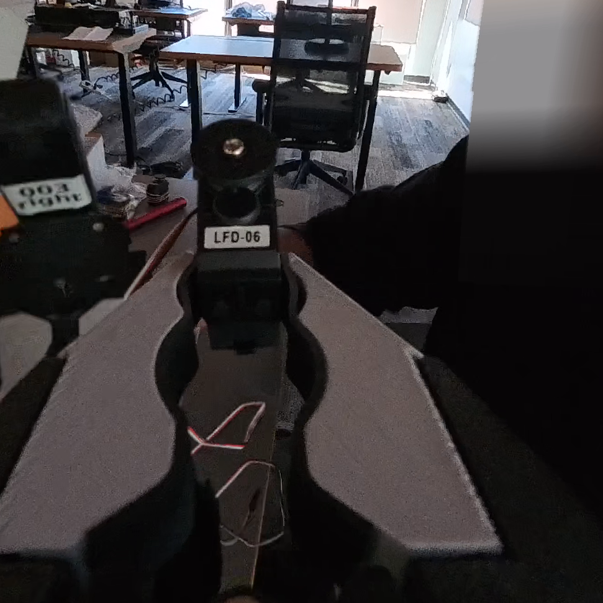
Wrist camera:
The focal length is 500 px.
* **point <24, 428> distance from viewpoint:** 2.9 inches.
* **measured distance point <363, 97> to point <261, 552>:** 97.3 inches.
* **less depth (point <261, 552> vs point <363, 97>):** Point <261, 552>.
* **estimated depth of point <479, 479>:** 2.9 inches.
